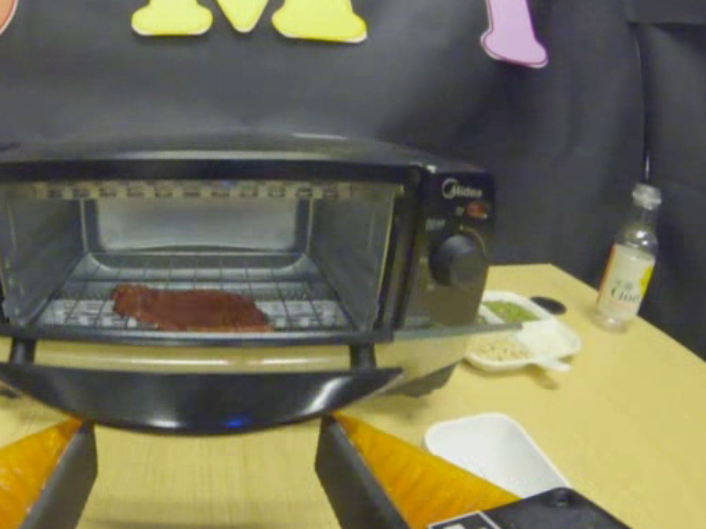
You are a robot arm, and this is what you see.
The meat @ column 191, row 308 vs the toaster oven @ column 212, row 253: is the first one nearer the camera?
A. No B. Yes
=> B
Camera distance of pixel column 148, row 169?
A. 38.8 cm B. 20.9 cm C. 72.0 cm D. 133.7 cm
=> B
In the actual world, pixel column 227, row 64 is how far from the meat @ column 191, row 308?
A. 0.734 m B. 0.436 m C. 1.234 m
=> B
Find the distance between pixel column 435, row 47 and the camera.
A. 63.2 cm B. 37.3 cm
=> A
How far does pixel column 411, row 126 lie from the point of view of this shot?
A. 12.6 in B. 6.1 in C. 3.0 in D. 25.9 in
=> D
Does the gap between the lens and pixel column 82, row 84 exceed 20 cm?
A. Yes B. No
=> A
